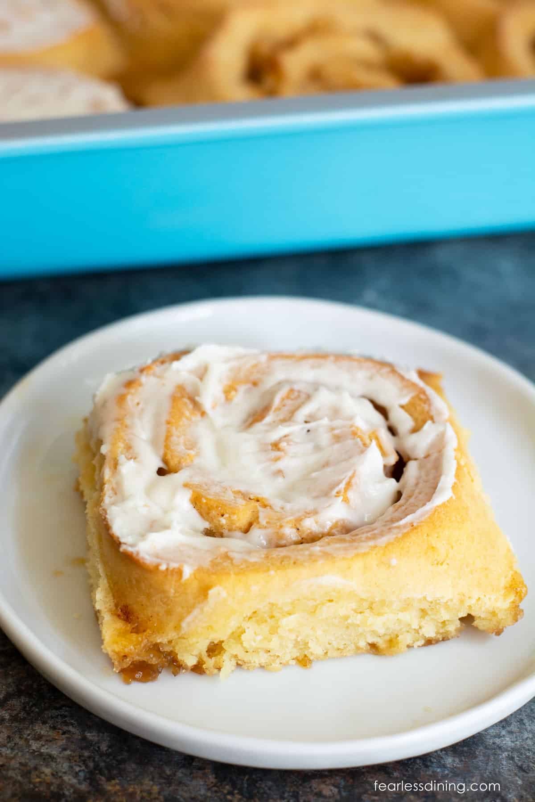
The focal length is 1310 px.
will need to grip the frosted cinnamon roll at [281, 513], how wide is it Approximately 3.3 inches.
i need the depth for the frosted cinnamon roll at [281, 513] Approximately 10.4 inches.
